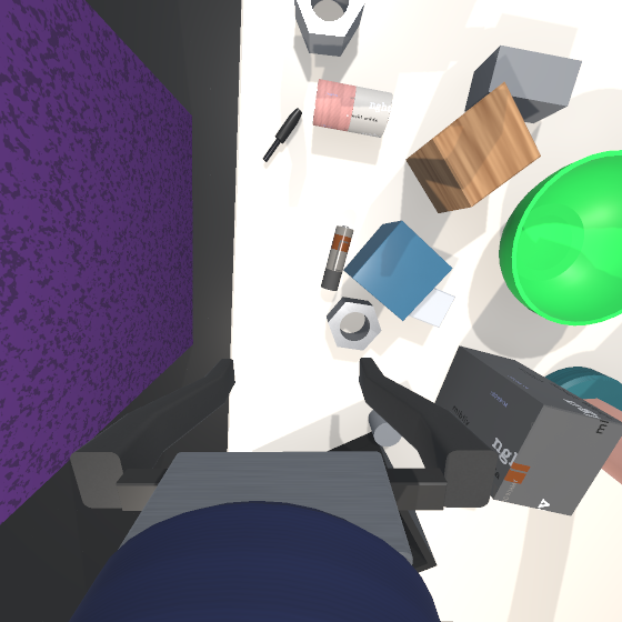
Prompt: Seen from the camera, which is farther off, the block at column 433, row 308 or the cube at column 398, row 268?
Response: the block

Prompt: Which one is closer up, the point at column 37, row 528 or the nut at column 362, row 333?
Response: the nut at column 362, row 333

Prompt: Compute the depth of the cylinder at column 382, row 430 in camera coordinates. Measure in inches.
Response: about 9.7 in

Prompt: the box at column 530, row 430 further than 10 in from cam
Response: nope

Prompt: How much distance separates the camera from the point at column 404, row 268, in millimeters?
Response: about 188 mm

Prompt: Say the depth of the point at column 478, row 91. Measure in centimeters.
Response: about 19.2 cm

